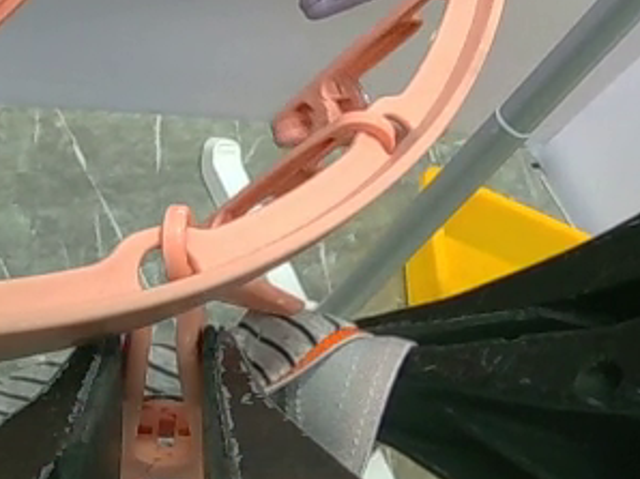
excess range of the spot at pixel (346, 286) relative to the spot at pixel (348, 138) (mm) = 401
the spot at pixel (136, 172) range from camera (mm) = 661
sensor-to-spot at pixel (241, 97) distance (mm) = 749
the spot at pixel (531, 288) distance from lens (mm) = 178
